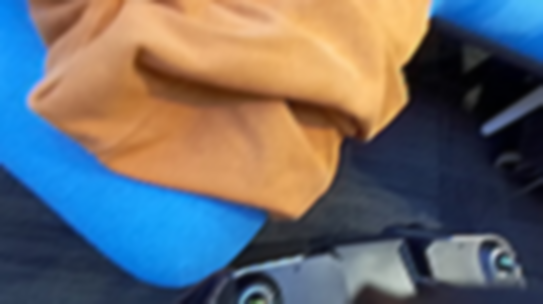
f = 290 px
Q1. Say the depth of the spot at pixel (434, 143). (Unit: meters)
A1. About 1.020 m

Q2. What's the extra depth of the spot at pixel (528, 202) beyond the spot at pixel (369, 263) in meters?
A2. About 0.476 m

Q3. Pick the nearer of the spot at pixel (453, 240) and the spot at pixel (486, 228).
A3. The spot at pixel (453, 240)

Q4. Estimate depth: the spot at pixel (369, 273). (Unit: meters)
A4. About 0.583 m

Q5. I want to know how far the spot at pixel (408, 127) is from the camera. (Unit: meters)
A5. About 1.005 m

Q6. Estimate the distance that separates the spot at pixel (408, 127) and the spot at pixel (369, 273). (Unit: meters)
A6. About 0.612 m

